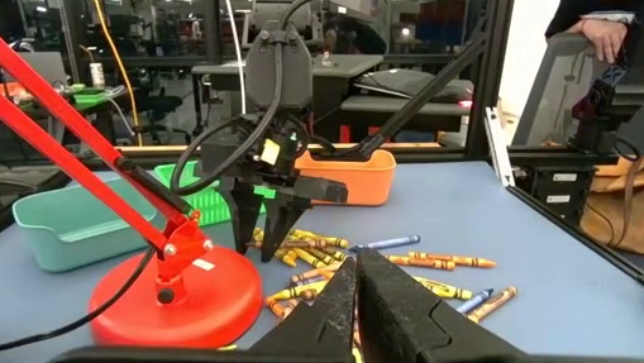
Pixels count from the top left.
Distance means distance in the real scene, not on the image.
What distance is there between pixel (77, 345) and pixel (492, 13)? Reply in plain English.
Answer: It's about 772 millimeters.
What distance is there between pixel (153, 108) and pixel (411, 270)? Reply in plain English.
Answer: It's about 3212 millimeters.
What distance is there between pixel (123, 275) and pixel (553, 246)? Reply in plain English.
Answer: It's about 471 millimeters.
